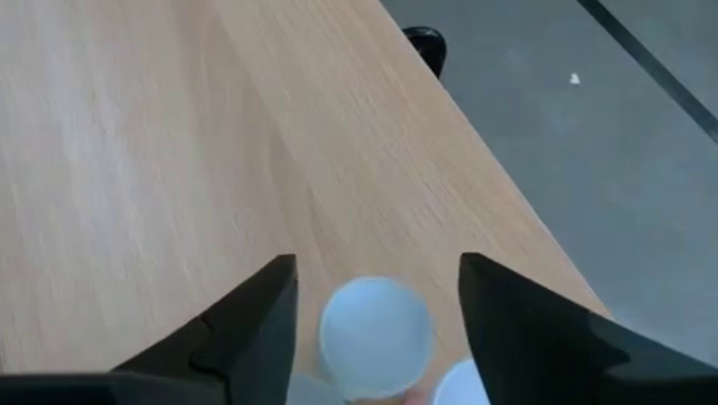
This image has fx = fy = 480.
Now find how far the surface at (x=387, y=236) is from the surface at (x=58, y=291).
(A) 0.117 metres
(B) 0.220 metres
A
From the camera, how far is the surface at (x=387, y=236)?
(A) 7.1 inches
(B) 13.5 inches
A
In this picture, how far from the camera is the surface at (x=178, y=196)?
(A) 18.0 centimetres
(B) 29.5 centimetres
A
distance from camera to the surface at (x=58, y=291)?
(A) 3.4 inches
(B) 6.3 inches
B
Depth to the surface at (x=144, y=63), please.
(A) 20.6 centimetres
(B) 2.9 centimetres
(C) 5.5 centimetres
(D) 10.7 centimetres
A
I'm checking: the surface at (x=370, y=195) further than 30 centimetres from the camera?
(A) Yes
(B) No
B
